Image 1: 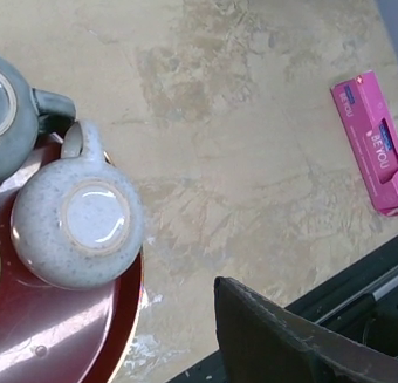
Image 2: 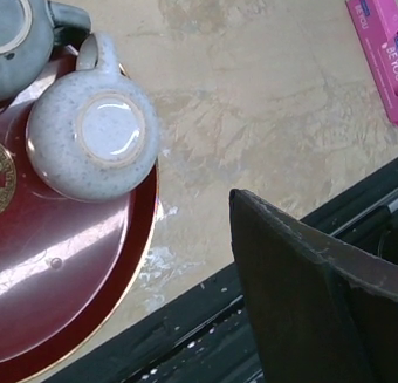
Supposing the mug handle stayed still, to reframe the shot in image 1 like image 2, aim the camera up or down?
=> down
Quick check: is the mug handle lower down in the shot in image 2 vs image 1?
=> no
